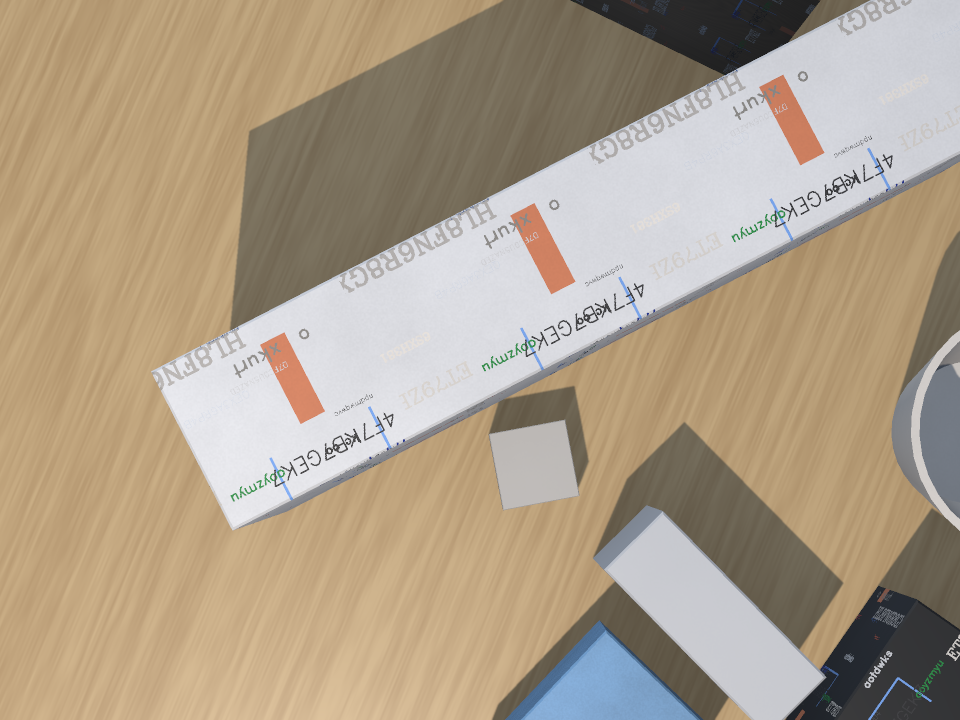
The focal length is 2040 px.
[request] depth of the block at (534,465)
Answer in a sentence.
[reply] In this image, the depth of the block at (534,465) is roughly 77.8 cm.
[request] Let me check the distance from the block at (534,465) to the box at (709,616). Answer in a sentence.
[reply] The Euclidean distance from the block at (534,465) to the box at (709,616) measures 9.3 cm.
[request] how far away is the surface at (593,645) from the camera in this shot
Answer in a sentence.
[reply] The surface at (593,645) has a depth from the camera of 76.2 cm.
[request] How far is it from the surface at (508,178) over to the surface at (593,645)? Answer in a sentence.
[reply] The segment joining the surface at (508,178) and the surface at (593,645) has a length of 18.9 cm.
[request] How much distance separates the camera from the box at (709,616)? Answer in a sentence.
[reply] The camera sees the box at (709,616) at a depth of 73.2 cm.
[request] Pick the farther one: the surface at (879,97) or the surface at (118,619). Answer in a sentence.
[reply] Between the surface at (879,97) and the surface at (118,619), the greater distance from the camera belongs to the surface at (118,619).
